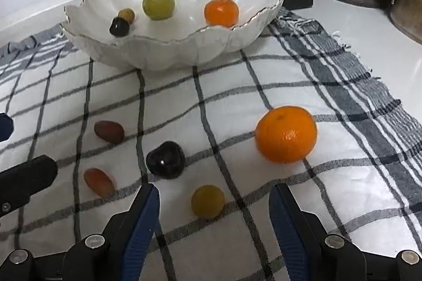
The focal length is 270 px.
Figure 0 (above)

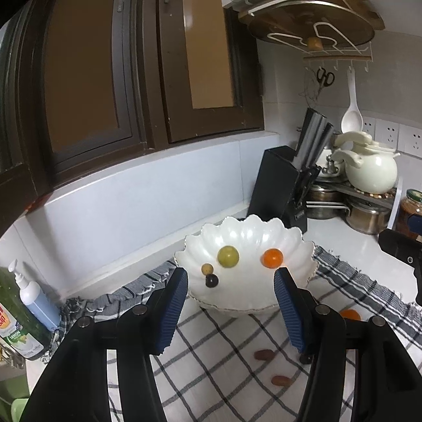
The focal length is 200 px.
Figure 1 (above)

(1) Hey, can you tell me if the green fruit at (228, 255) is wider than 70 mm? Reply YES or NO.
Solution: NO
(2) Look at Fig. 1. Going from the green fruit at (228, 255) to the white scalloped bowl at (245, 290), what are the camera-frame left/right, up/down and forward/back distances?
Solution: 32 mm to the right, 64 mm down, 44 mm back
